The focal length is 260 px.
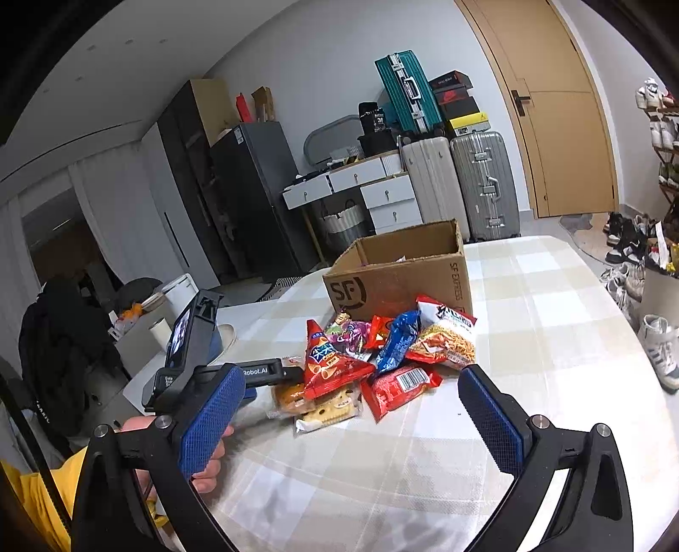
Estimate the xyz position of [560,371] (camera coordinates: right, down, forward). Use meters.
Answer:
(0.219, 0.080, 0.196)

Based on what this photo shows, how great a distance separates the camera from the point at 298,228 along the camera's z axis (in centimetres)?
208.0

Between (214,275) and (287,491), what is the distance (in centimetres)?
305.4

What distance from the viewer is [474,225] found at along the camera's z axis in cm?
154.0

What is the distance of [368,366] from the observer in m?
0.270

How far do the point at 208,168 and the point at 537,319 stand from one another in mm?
2661

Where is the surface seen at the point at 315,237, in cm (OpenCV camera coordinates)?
(-28.7, -45.8, 207.1)

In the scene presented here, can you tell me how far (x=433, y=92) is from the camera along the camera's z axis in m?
1.323

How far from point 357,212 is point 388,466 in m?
1.824

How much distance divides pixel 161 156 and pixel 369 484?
348.6 cm

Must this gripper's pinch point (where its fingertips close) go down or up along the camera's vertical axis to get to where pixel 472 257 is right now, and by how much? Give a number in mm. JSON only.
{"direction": "up", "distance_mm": 112}

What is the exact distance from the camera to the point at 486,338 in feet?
0.946

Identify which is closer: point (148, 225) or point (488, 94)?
point (488, 94)

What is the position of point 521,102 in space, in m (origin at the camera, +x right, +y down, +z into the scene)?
(1.393, -1.562, 1.318)

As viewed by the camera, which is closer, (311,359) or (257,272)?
(311,359)

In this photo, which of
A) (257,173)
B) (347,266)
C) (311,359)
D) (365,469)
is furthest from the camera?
(257,173)

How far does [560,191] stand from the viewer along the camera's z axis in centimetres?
156.5

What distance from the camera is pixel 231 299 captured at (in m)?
2.381

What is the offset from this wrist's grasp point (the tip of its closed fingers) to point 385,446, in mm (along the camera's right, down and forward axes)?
(33, 108, 88)

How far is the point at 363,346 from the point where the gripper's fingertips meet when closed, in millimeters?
191

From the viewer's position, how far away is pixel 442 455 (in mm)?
185

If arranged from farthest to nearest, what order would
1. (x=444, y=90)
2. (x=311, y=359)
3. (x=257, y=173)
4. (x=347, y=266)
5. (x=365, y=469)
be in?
1. (x=257, y=173)
2. (x=444, y=90)
3. (x=347, y=266)
4. (x=311, y=359)
5. (x=365, y=469)

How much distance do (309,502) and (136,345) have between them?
1.195m

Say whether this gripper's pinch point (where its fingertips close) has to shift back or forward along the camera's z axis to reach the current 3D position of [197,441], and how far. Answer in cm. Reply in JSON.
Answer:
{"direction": "back", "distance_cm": 6.5}

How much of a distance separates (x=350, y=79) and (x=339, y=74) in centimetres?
12.3

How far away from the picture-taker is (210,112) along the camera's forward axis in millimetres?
1785

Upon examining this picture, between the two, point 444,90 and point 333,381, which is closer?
point 333,381
